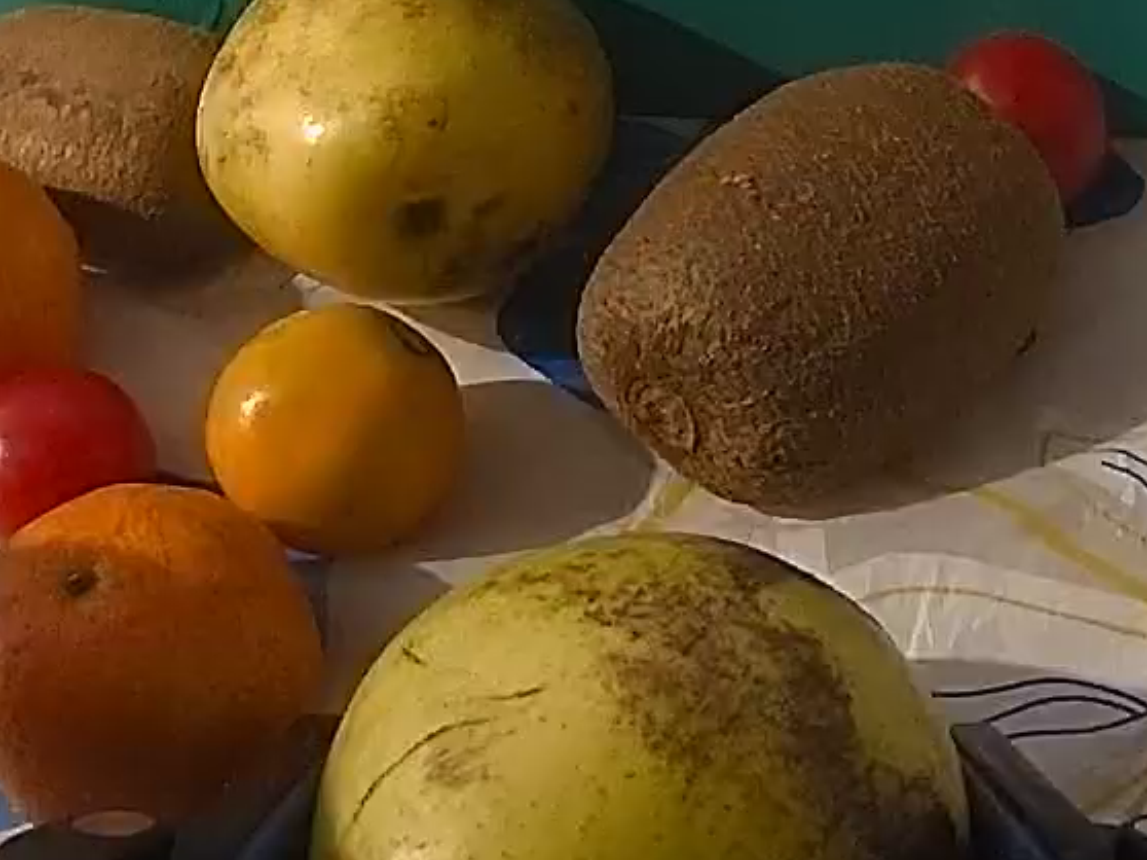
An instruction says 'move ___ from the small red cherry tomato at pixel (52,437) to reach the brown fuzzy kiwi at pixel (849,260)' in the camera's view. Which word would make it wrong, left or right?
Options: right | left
left

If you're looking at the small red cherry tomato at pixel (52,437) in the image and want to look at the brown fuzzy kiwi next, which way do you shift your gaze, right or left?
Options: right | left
right

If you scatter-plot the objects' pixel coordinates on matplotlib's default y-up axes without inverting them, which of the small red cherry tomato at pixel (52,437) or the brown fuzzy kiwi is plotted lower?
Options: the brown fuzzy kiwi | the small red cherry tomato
the brown fuzzy kiwi

